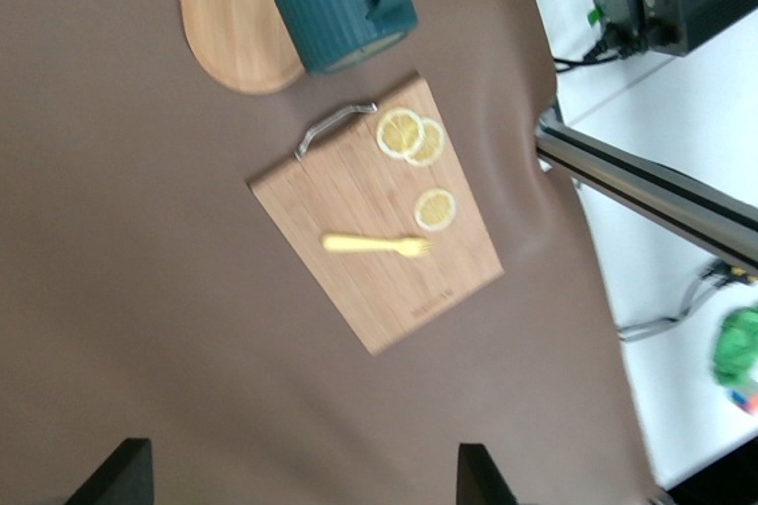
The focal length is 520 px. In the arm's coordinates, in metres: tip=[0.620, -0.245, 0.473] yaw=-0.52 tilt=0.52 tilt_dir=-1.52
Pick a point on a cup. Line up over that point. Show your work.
Cup: at (336, 3)
Where the gripper would land: (196, 125)
Gap right in the picture ≈ 0.074 m
Gap up in the picture ≈ 0.124 m
Picture right, in the arm's axes = (cos(yaw), sin(yaw)) = (cos(-0.52), sin(-0.52)) = (0.868, -0.497)
Picture up, in the arm's axes = (-sin(yaw), cos(yaw)) = (0.497, 0.868)
Move = gap right * picture right + gap up * picture up = 0.074 * (0.868, -0.497) + 0.124 * (0.497, 0.868) = (0.126, 0.071) m
Target = tip + move = (0.620, -0.245) + (0.126, 0.071) = (0.746, -0.174) m
Length of the move = sqrt(0.126^2 + 0.071^2) = 0.145 m
Lined up before moving (within 0.02 m)? 0.145 >= 0.02, so no
